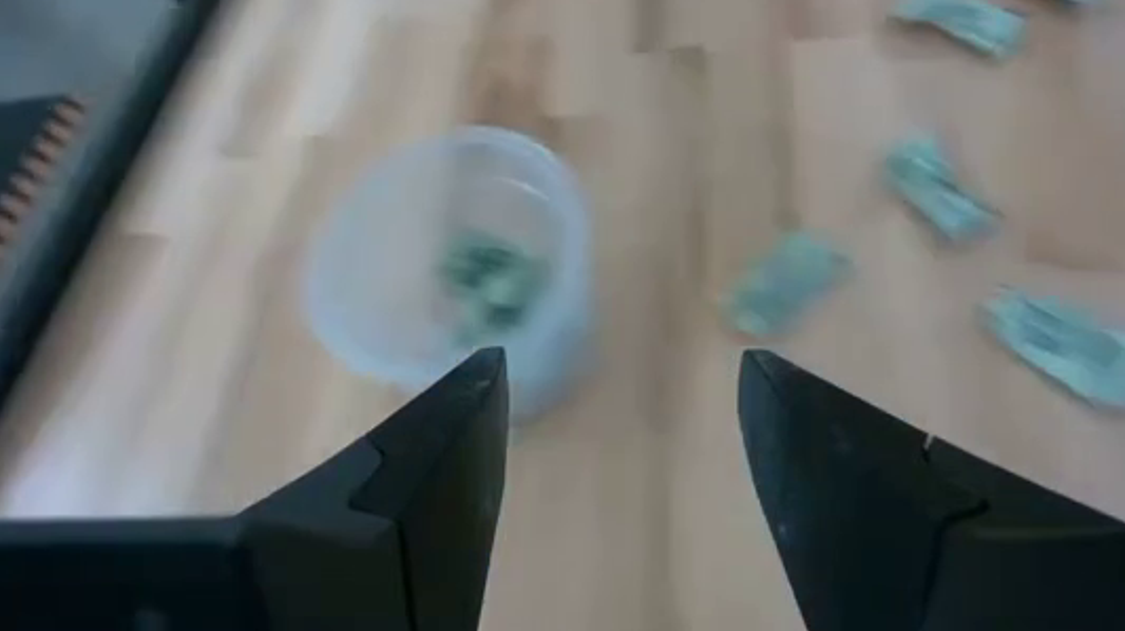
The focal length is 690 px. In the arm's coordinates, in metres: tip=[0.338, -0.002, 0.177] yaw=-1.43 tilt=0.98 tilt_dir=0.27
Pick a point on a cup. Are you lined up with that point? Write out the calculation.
Cup: at (450, 258)
Spot straight below the gripper: (681, 582)
Offset right in the image ≈ -0.088 m
Offset up in the image ≈ 0.132 m
Image right, in the arm's axes = (cos(yaw), sin(yaw)) = (cos(-1.43), sin(-1.43)) = (0.140, -0.990)
Image up, in the arm's axes = (-sin(yaw), cos(yaw)) = (0.990, 0.140)
Move = offset right × image right + offset up × image up = -0.088 × (0.140, -0.990) + 0.132 × (0.990, 0.140) = (0.118, 0.106) m
Goal = tip + move = (0.338, -0.002) + (0.118, 0.106) = (0.456, 0.104) m
Distance to move = √(0.118² + 0.106²) = 0.159 m
Lined up (within 0.02 m)? 0.159 ≥ 0.02, so no
